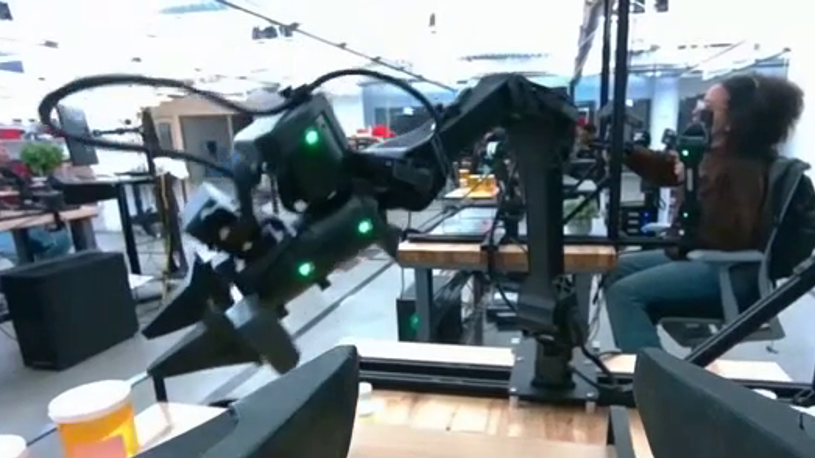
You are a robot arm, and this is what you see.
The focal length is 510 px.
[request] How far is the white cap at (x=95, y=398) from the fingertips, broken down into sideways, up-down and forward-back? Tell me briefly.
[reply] It needs 250 mm left, 126 mm down and 185 mm forward.
